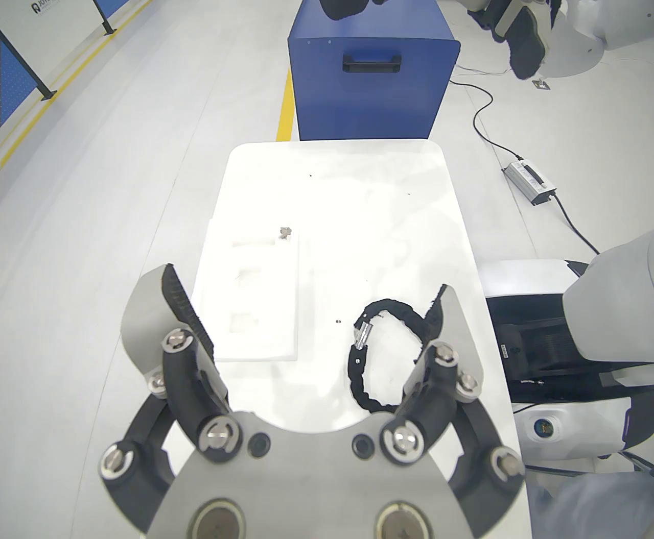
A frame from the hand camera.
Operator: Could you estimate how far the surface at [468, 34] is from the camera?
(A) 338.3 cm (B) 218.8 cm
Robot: B
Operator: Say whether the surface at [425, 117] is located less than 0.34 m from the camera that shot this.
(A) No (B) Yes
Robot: A
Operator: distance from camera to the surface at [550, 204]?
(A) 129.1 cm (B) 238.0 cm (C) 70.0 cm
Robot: A
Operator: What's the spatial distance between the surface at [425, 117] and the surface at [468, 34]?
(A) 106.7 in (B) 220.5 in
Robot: A
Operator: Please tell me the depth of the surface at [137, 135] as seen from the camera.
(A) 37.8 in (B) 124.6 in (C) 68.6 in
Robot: C
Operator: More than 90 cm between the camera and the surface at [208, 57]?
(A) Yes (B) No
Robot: A
